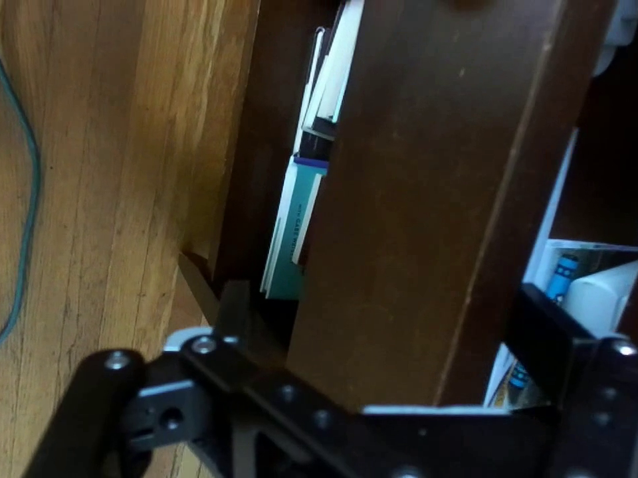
spatial distance point column 29, row 258 to point column 284, row 86 (mm) ... 432
range to the drawer @ column 413, row 199 (mm) ... 168
sensor-to-point column 204, row 171 distance (mm) ... 738
point column 374, row 314 or point column 177, row 29 in front ... point column 374, row 314
point column 284, row 86 distance from viewpoint (mm) ... 572
point column 29, row 258 distance from lens (mm) ... 663
depth of point column 223, row 140 (mm) ... 736
